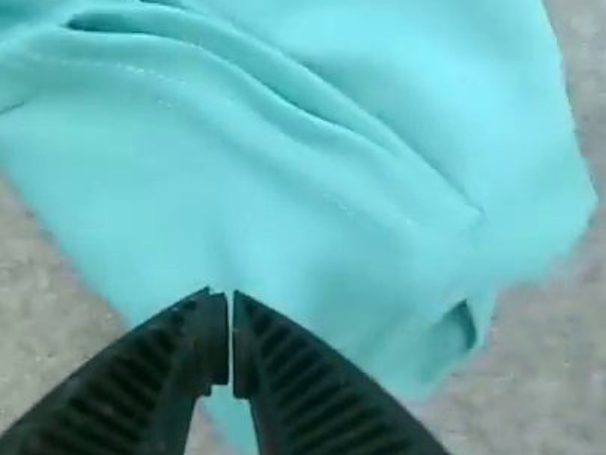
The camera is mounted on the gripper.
The distance between the camera and the spot at pixel (307,313) comes out to 18.1 cm.
The Euclidean distance from the spot at pixel (587,162) to the spot at pixel (338,14) measures 8.0 cm.
The spot at pixel (325,306) lies at roughly 18.0 cm from the camera.
Looking through the camera, the spot at pixel (587,162) is about 18.8 cm away.
